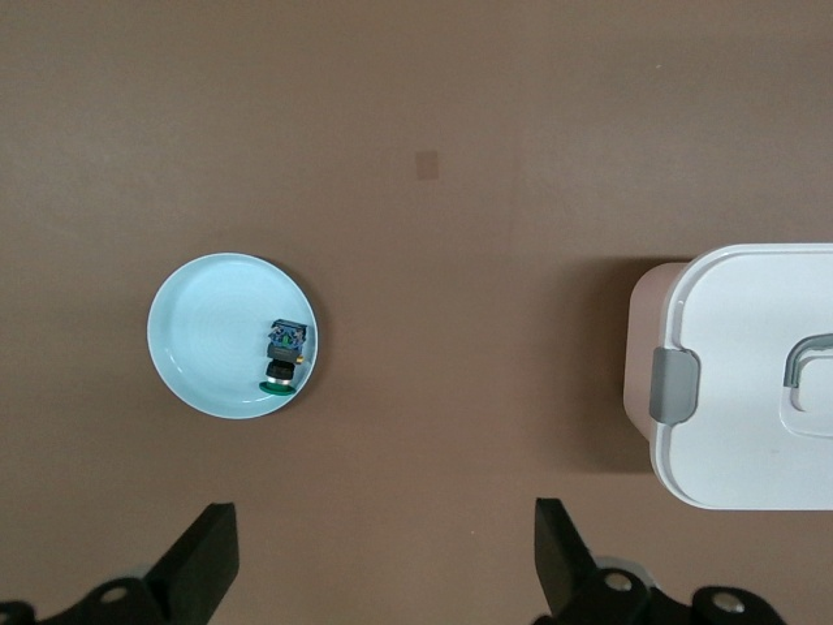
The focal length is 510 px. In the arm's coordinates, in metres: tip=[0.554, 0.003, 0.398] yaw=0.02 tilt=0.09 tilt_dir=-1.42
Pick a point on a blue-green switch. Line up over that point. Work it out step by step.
Blue-green switch: at (284, 356)
Going straight down, the gripper lands at: (406, 309)
Gap right in the image ≈ -0.132 m
Gap up in the image ≈ -0.043 m
Image right, in the arm's axes = (cos(yaw), sin(yaw)) = (cos(0.02), sin(0.02)) = (1.000, 0.020)
Image up, in the arm's axes = (-sin(yaw), cos(yaw)) = (-0.020, 1.000)
Move = gap right × image right + gap up × image up = -0.132 × (1.000, 0.020) + (-0.043) × (-0.020, 1.000) = (-0.131, -0.046) m
Goal = tip + move = (0.554, 0.003) + (-0.131, -0.046) = (0.423, -0.043) m
Distance to move = √((-0.131)² + (-0.046)²) = 0.139 m
Lined up to begin with (within 0.02 m)? 0.139 ≥ 0.02, so no
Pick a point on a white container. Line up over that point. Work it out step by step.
White container: at (742, 378)
Going straight down, the gripper lands at: (406, 309)
Gap right in the image ≈ 0.284 m
Gap up in the image ≈ -0.039 m
Image right, in the arm's axes = (cos(yaw), sin(yaw)) = (cos(0.02), sin(0.02)) = (1.000, 0.020)
Image up, in the arm's axes = (-sin(yaw), cos(yaw)) = (-0.020, 1.000)
Move = gap right × image right + gap up × image up = 0.284 × (1.000, 0.020) + (-0.039) × (-0.020, 1.000) = (0.285, -0.033) m
Goal = tip + move = (0.554, 0.003) + (0.285, -0.033) = (0.839, -0.030) m
Distance to move = √(0.285² + (-0.033)²) = 0.287 m
Lined up to begin with (within 0.02 m)? 0.287 ≥ 0.02, so no
